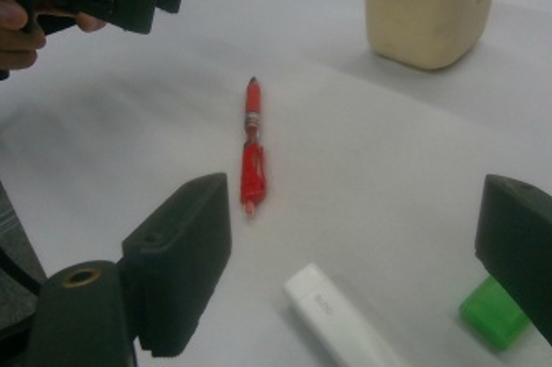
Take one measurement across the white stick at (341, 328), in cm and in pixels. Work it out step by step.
Actual size ≈ 2.0 cm
Edges: (323, 346), (359, 312)
Size in the image = √((359 − 323)² + (346 − 312)²) = 50 px
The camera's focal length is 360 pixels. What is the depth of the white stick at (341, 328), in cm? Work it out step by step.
Depth = focal length × actual size ÷ size in the image = 360 × 2.0 ÷ 50 = 14.4 cm
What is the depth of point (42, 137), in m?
0.295
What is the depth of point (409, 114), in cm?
26.6
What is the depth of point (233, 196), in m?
0.230
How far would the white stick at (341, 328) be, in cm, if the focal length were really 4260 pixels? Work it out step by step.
Depth = focal length × actual size ÷ size in the image = 4260 × 2.0 ÷ 50 = 170.4 cm
